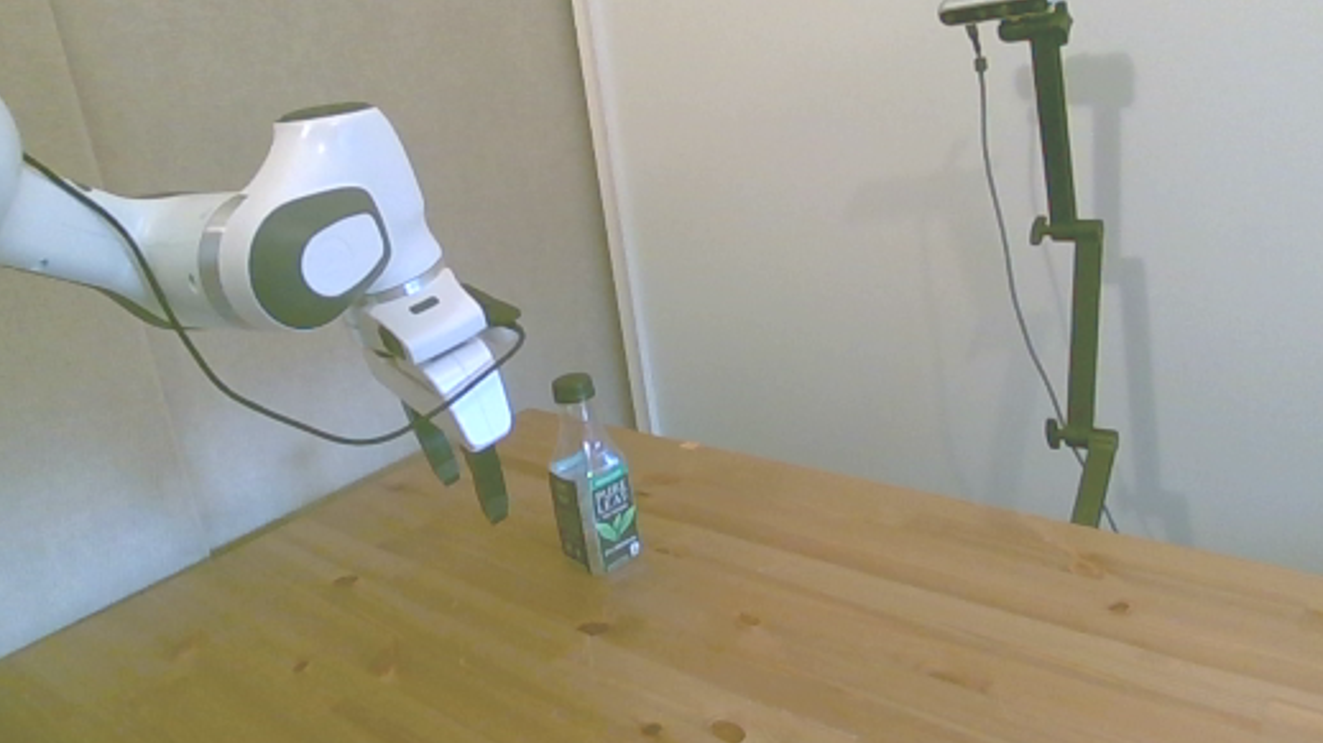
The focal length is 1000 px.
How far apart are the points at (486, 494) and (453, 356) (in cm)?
13.9
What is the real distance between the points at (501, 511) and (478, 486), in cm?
3.6
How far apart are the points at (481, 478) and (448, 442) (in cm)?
9.7
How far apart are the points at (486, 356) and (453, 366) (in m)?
0.025
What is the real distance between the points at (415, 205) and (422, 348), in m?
0.107
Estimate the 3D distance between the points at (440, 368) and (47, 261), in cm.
25.0
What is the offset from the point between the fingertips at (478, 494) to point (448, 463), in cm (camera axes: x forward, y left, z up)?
2.2, 3.1, 2.3
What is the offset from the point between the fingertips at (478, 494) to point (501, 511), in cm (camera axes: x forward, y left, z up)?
-3.9, -2.7, -0.7
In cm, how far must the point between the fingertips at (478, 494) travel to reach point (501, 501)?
5.1
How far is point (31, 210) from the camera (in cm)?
60.0
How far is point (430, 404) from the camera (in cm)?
77.4
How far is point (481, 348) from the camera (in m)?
0.729
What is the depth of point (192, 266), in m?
0.648
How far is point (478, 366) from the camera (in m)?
0.724
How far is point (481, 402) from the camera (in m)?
0.726
